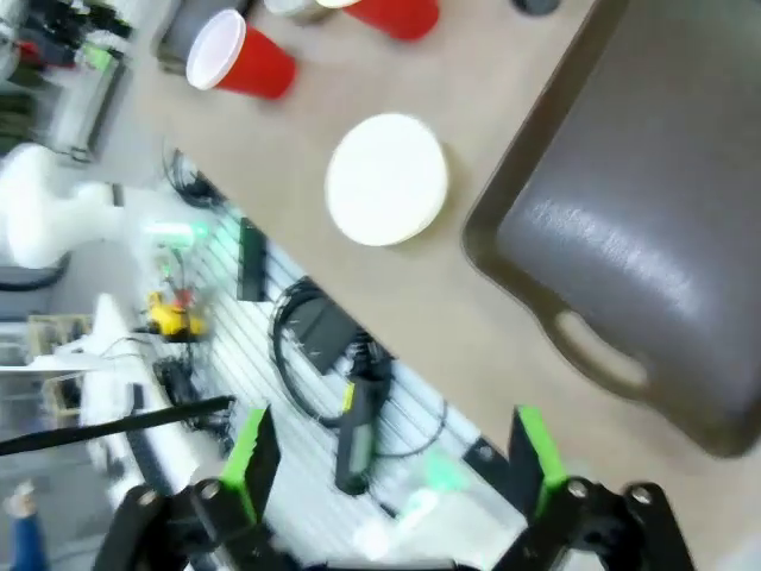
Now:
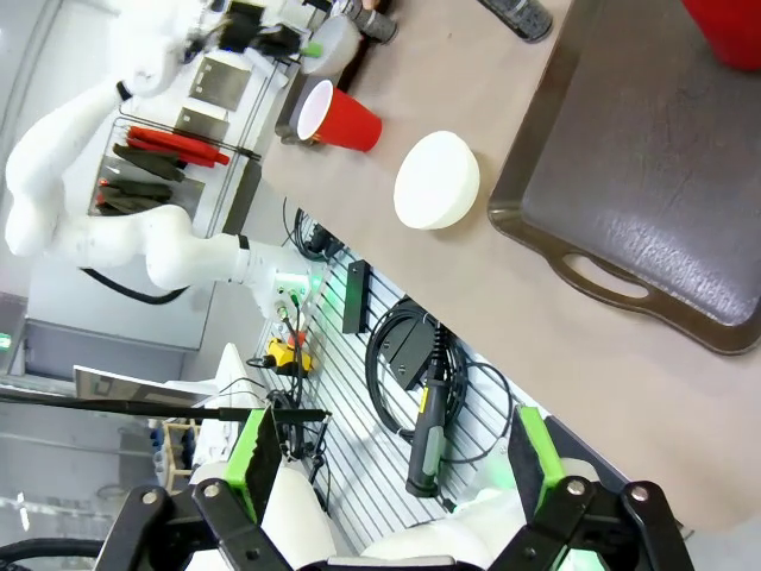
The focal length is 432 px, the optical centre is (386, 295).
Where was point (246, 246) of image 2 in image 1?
[121, 203]
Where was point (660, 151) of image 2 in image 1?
[685, 217]
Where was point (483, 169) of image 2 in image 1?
[450, 169]
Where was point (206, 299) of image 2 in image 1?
hidden
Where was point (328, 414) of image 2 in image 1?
[234, 398]
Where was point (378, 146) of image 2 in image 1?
[291, 97]
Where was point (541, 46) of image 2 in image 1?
[540, 25]
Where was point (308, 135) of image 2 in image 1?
[205, 82]
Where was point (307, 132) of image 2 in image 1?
[204, 78]
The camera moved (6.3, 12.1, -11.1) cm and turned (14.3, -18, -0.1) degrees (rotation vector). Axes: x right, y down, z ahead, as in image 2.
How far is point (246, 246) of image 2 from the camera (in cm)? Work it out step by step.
Same point in image 1: (121, 203)
Lens distortion: too large to triangulate
Depth by eye: about 95.7 cm
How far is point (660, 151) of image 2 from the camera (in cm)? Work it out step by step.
Same point in image 1: (685, 217)
Lens distortion: too large to triangulate
Depth by eye: about 29.9 cm
